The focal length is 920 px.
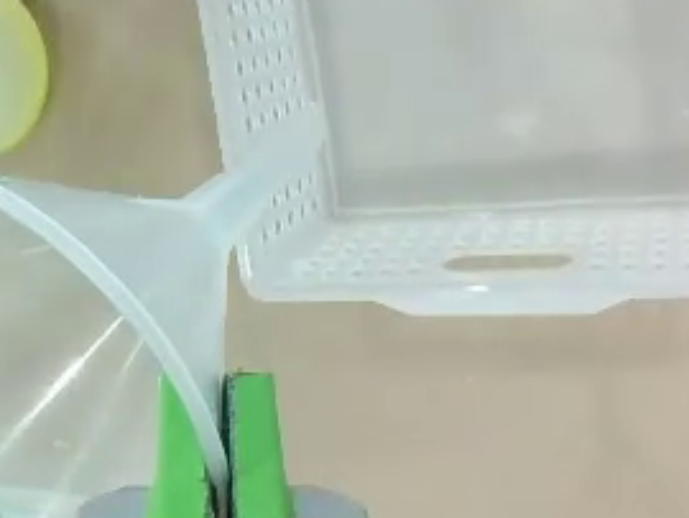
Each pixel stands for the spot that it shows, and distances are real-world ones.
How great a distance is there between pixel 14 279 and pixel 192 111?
293 mm

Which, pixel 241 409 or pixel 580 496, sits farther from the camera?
pixel 580 496

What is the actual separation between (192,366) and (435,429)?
348 mm

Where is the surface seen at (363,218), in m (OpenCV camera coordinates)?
(0.009, -0.019, 0.440)

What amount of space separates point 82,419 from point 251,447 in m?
0.063

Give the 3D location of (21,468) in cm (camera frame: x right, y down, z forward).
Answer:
(-6.2, 4.2, 17.0)

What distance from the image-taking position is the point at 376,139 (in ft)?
1.394

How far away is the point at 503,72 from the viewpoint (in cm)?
39.6

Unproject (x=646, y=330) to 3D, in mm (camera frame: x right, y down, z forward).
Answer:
(139, 34, 410)

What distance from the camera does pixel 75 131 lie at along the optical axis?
481 mm

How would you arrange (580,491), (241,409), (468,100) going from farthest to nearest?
1. (580,491)
2. (468,100)
3. (241,409)

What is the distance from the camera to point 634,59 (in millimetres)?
375

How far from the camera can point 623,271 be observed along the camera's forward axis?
0.339 metres

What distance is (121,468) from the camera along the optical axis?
0.563 ft

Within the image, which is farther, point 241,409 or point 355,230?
point 355,230

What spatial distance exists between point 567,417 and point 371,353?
0.337 ft

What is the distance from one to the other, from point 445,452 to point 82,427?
31.5 centimetres

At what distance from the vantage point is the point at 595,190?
1.307ft

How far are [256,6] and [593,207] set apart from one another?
0.171m

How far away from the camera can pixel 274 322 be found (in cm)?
47.5

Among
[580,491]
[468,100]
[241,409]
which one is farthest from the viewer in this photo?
[580,491]

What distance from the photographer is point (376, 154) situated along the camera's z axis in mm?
427
